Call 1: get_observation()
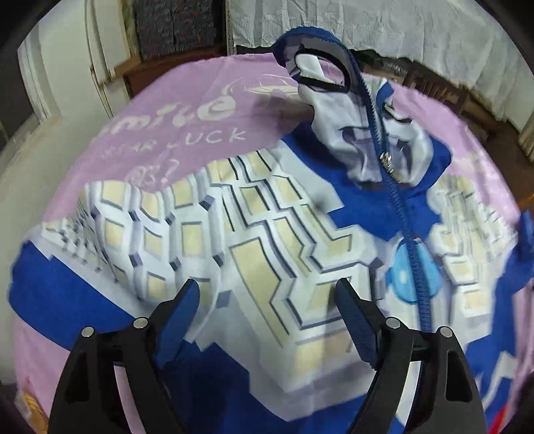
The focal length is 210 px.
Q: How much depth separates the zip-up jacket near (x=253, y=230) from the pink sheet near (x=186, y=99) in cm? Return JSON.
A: {"result_cm": 12.2}
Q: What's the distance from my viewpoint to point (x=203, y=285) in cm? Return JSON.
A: {"result_cm": 11.3}
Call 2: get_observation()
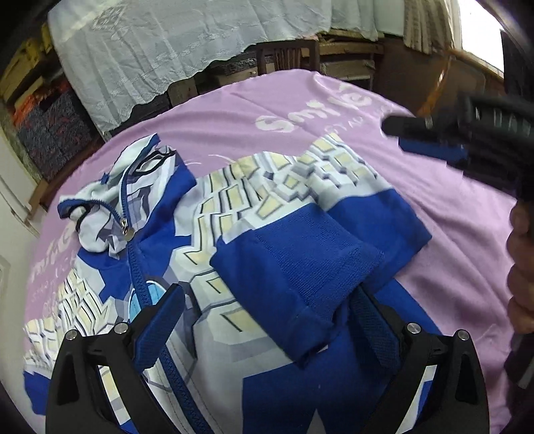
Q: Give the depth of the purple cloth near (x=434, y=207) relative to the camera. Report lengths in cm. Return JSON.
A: {"result_cm": 15.3}
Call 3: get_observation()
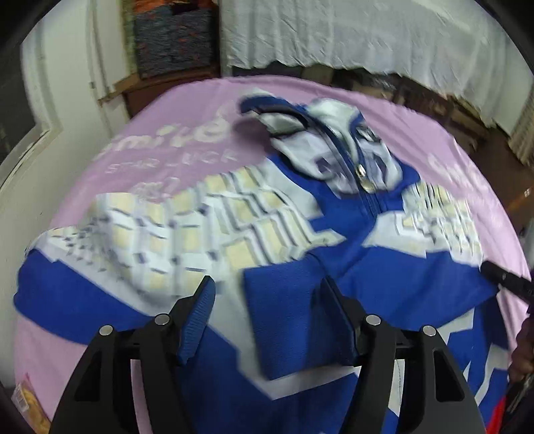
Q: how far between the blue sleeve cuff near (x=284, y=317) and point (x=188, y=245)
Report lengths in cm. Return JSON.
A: {"result_cm": 8.7}
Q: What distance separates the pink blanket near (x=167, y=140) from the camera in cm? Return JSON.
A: {"result_cm": 25.5}
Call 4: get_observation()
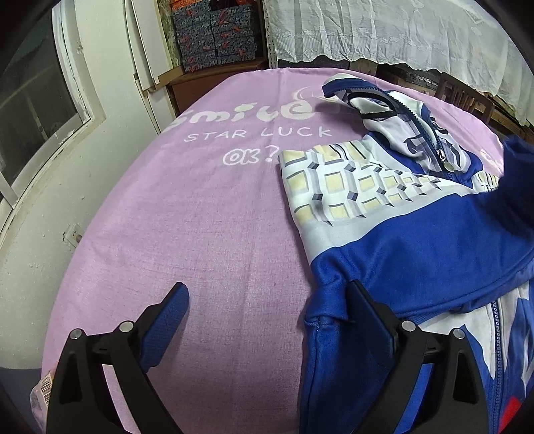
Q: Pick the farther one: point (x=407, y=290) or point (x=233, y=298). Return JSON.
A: {"result": "point (x=233, y=298)"}
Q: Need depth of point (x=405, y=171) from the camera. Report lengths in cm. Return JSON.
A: {"result_cm": 16.3}
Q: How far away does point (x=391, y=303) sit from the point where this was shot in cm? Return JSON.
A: {"result_cm": 9.2}
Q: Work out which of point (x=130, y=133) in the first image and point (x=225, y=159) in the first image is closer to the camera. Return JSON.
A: {"result": "point (x=225, y=159) in the first image"}
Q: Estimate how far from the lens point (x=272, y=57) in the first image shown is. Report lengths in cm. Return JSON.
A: {"result_cm": 36.6}
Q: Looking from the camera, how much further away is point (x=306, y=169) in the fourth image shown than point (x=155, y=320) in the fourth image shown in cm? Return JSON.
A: {"result_cm": 8.4}
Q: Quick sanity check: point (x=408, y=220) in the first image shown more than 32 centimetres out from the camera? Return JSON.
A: {"result": false}
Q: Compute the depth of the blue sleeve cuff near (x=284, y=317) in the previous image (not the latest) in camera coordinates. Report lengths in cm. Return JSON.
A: {"result_cm": 10.8}
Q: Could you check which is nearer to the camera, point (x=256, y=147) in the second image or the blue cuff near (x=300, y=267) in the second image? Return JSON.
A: {"result": "blue cuff near (x=300, y=267) in the second image"}
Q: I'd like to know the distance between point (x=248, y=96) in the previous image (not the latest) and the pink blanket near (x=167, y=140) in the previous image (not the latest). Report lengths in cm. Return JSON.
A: {"result_cm": 13.5}
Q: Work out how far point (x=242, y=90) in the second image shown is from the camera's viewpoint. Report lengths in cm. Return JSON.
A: {"result_cm": 42.2}
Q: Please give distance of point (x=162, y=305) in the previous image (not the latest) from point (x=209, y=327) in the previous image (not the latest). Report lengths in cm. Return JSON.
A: {"result_cm": 3.9}
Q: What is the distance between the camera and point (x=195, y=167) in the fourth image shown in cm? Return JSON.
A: {"result_cm": 19.7}
